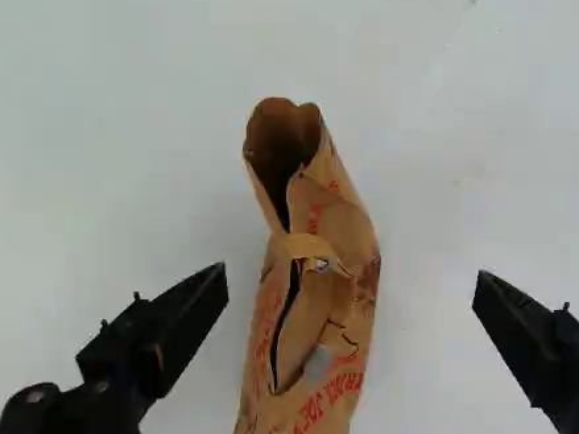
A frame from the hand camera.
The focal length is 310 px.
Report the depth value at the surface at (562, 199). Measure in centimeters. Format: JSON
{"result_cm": 51.2}
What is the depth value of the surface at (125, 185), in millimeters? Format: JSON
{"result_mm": 679}
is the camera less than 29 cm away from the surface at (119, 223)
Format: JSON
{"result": false}
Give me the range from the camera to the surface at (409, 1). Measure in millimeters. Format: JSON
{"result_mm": 668}
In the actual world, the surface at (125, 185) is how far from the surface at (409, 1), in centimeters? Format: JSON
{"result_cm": 73.1}
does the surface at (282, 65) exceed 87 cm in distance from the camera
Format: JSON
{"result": false}
